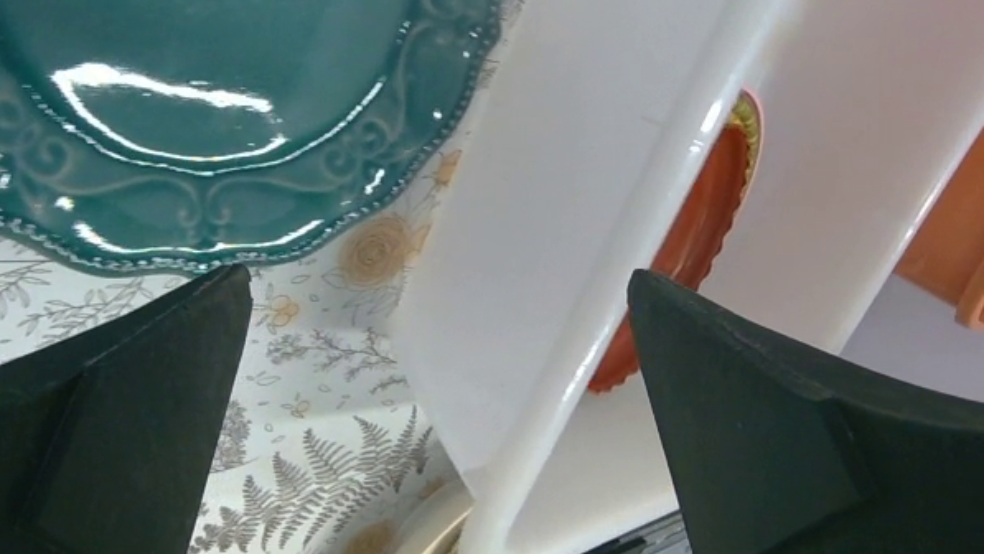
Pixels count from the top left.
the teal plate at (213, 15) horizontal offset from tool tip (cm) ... 7.2 to the left
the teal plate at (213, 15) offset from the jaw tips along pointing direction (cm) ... 9.3
